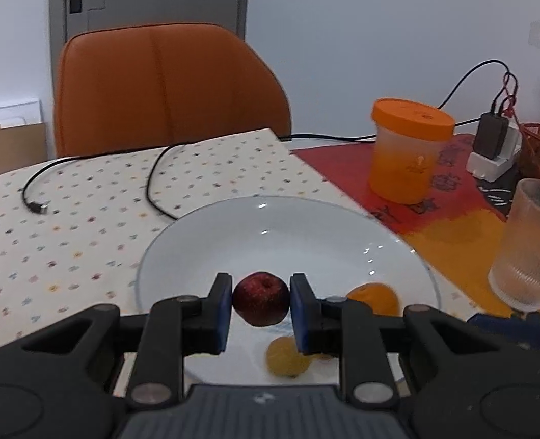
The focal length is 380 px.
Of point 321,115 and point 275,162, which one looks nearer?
point 275,162

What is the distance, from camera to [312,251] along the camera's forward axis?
32.8 cm

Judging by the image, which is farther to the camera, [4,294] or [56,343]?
[4,294]

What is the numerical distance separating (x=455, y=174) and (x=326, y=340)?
532 mm

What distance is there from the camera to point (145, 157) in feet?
1.577

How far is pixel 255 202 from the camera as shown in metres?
0.336

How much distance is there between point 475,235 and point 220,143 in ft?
1.186

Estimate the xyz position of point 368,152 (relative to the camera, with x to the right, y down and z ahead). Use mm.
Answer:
(154, -104, 575)

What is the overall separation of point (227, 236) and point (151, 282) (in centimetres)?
8.9

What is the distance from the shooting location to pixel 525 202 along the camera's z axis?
264mm

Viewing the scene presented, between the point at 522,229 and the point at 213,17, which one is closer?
the point at 522,229

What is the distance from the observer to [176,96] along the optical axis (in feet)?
2.184

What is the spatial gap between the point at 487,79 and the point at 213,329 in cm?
87.4

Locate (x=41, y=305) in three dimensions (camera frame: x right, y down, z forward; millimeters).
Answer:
(-175, 69, 250)

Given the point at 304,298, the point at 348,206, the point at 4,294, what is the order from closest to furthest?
the point at 304,298 < the point at 4,294 < the point at 348,206

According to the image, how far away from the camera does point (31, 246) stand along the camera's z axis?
0.304 m

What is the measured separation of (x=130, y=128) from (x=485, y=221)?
549 mm

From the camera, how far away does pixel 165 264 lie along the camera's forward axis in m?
0.266

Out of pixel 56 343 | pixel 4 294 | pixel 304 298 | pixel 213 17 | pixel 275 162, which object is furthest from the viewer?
pixel 213 17

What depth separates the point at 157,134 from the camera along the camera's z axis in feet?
2.109

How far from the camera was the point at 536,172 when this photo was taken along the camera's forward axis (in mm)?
549

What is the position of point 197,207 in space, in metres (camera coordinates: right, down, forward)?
(-0.075, -0.012, 0.390)

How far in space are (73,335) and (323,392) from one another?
6.2 centimetres
